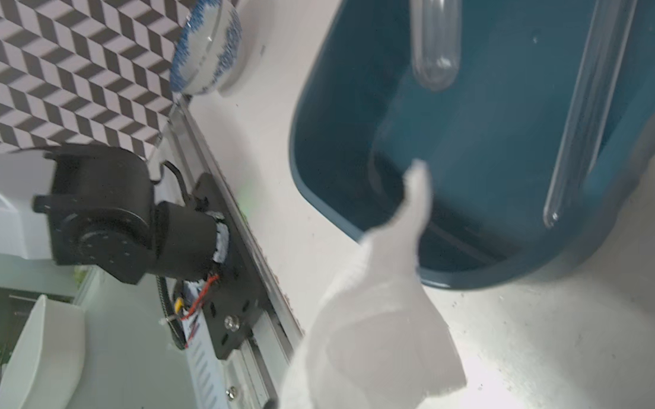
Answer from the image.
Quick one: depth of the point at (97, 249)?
26.4 cm
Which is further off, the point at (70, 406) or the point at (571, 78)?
the point at (70, 406)
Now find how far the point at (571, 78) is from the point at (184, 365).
34.9 cm
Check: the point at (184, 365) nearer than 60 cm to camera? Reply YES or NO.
YES
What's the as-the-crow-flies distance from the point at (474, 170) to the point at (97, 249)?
24.6 cm
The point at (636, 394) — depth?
15.4 cm
